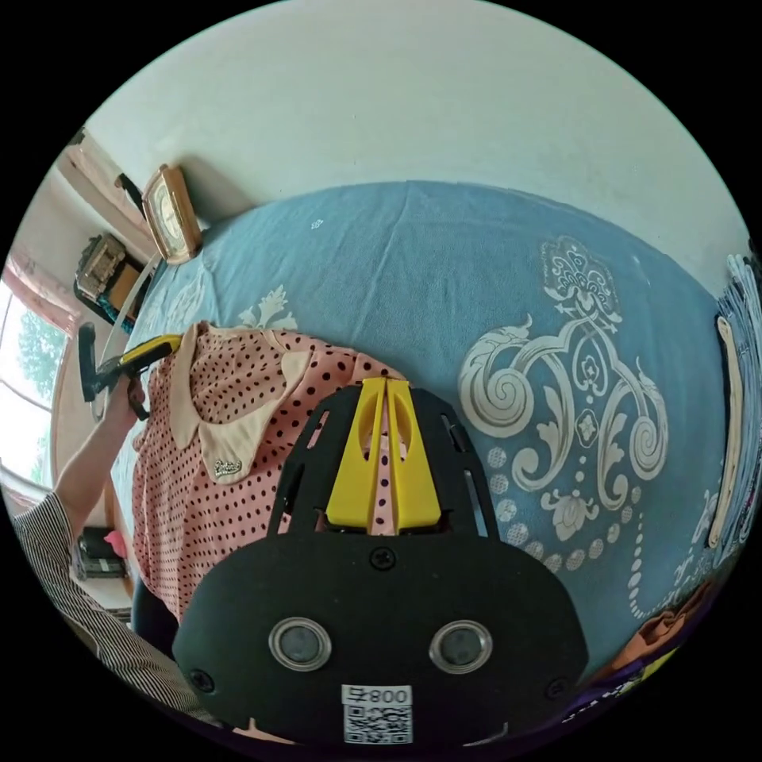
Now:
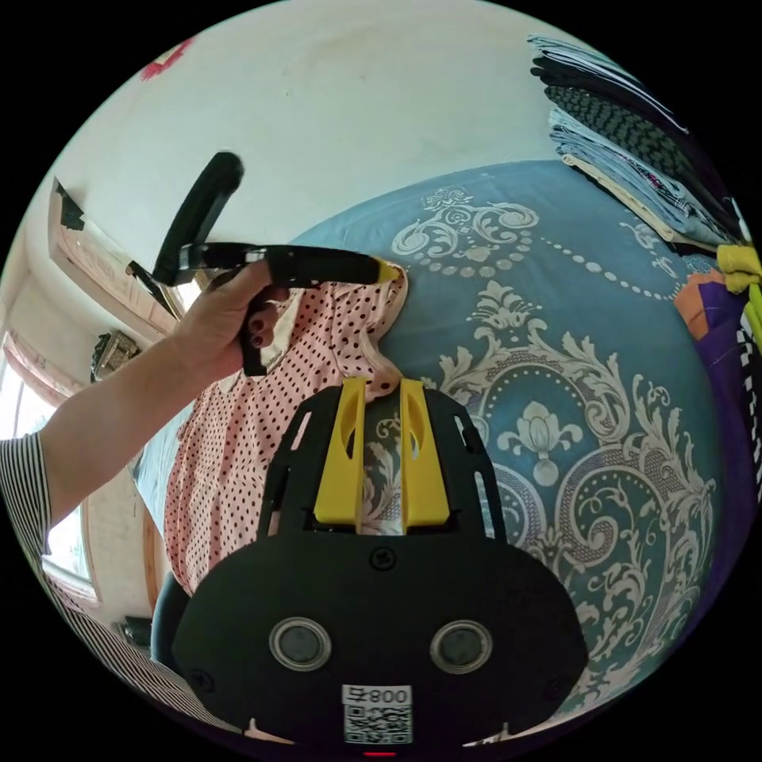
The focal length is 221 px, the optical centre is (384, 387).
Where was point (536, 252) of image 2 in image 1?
[616, 547]
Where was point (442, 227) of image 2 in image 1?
[563, 387]
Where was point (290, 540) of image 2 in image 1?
on the gripper
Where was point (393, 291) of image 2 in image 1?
hidden
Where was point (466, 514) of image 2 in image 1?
on the gripper
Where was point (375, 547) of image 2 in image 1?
on the gripper
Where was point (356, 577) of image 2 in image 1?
on the gripper
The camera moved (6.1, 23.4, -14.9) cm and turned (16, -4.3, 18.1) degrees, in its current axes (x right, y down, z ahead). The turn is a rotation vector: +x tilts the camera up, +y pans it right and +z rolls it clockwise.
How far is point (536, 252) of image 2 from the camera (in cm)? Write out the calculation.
Same point in image 1: (616, 547)
Lens distortion: too large to triangulate
Depth by eye ≈ 18.9 cm
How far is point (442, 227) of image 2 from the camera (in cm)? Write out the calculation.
Same point in image 1: (563, 387)
Lens distortion: too large to triangulate
Depth by eye ≈ 27.9 cm
